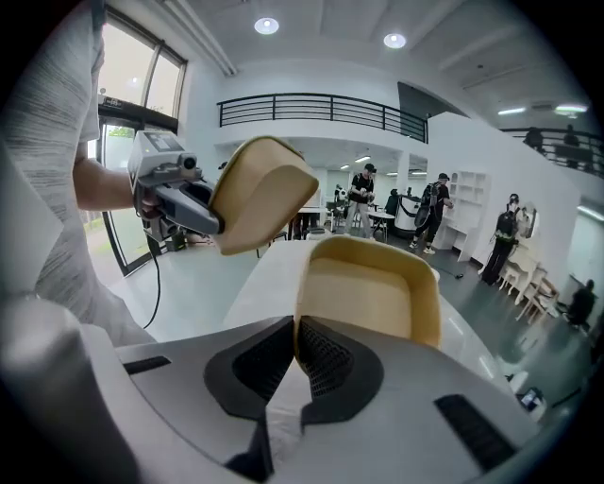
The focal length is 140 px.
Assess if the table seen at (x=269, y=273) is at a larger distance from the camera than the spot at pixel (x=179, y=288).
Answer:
No.
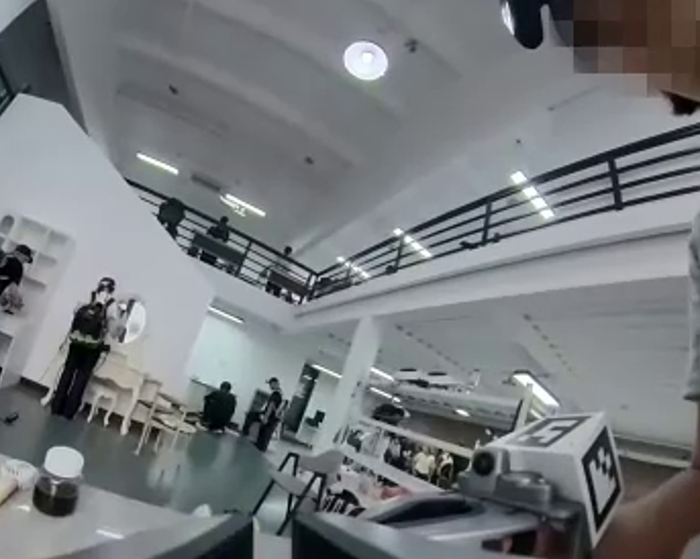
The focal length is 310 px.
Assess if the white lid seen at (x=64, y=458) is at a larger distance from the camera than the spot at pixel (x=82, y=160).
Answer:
No.
